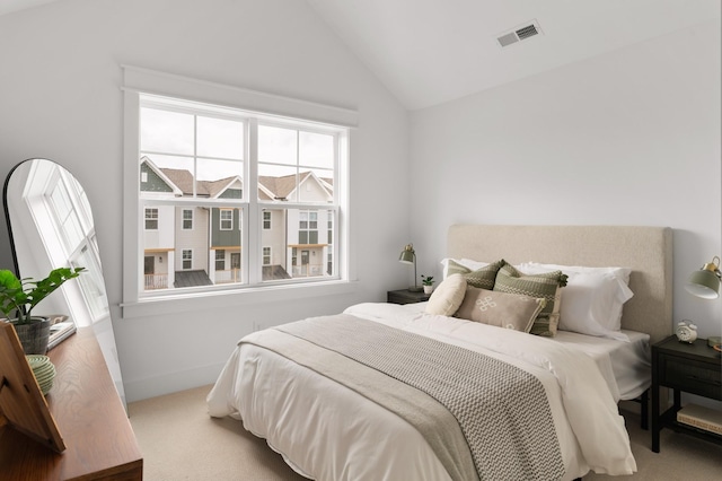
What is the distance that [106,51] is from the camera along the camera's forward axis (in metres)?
3.04

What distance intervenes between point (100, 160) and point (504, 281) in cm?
297

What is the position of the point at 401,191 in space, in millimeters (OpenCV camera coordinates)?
(439, -538, 4762)

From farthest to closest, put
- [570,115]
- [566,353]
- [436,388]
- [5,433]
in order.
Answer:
1. [570,115]
2. [566,353]
3. [436,388]
4. [5,433]

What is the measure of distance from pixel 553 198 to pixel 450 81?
1.49 m

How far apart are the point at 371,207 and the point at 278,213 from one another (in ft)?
3.32

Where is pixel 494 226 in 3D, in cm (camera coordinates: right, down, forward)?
(119, -13, 385)

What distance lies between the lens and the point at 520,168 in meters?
3.77

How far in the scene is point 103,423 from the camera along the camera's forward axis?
1.12 meters

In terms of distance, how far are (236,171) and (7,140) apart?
5.11 feet

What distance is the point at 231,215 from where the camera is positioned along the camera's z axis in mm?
3777

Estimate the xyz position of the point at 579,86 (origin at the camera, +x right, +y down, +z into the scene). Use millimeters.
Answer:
(1687, -1190, 3354)

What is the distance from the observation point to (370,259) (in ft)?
14.9

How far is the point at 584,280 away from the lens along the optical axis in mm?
2965

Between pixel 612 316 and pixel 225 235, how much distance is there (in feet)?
9.93

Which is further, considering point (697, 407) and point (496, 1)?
point (496, 1)

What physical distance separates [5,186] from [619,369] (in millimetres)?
3750

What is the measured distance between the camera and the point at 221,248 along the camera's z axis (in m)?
3.75

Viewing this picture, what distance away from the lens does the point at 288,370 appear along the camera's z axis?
2219 millimetres

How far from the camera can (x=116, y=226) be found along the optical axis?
10.2 ft

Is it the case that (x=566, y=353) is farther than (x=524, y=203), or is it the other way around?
(x=524, y=203)

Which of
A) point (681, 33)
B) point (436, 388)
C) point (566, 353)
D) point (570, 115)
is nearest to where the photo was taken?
point (436, 388)

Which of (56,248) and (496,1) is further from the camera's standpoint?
(496,1)
